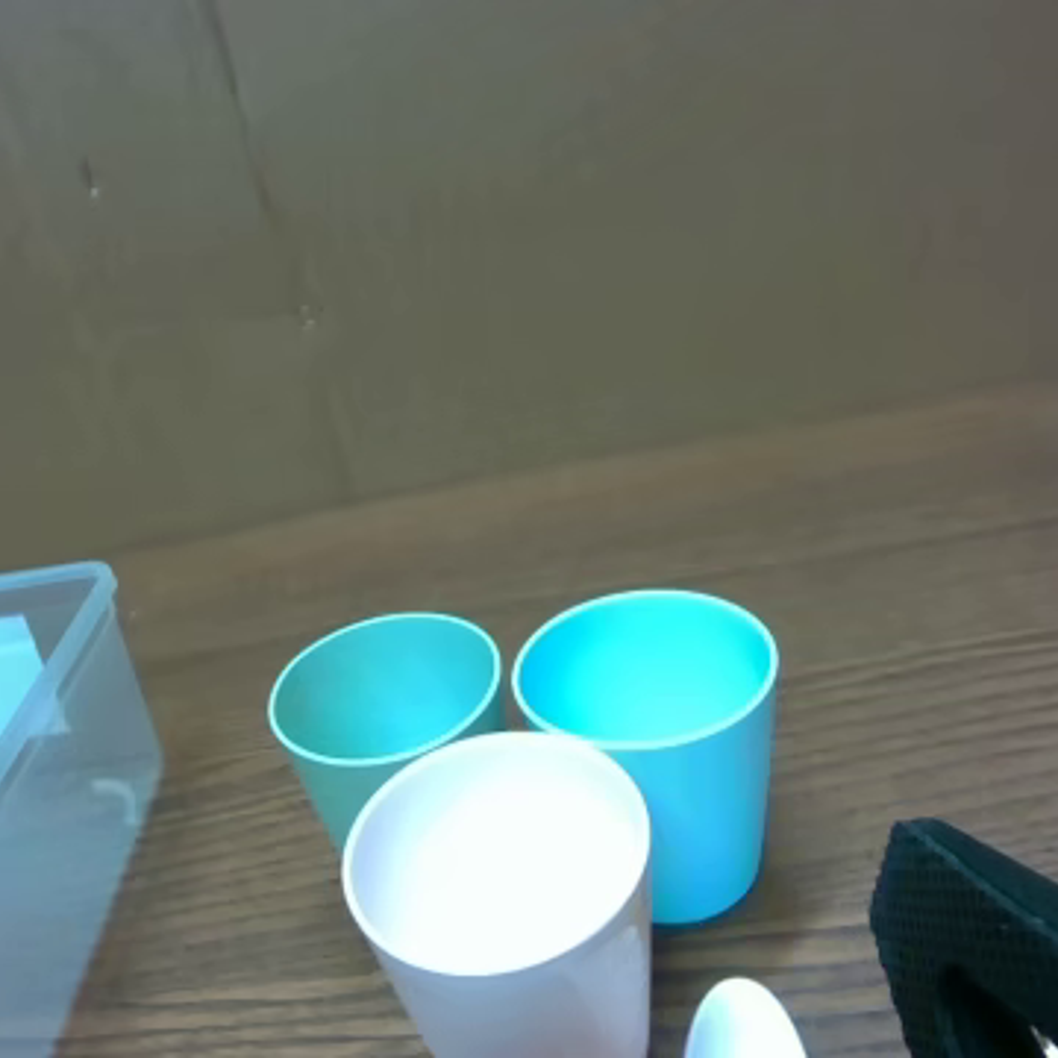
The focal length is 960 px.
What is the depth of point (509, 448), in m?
0.611
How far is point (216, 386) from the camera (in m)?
0.604
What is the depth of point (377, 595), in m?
0.520
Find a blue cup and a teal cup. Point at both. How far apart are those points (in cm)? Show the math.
Blue cup: pixel (648, 665), depth ≈ 32.0 cm
Teal cup: pixel (389, 689), depth ≈ 33.8 cm
Offset in the image plane ≈ 8.8 cm
Depth offset = 33.8 - 32.0 = 1.8 cm
Total distance = sqrt(offset in the image plane^2 + depth offset^2) = sqrt(8.8^2 + 1.8^2) = 9.0 cm
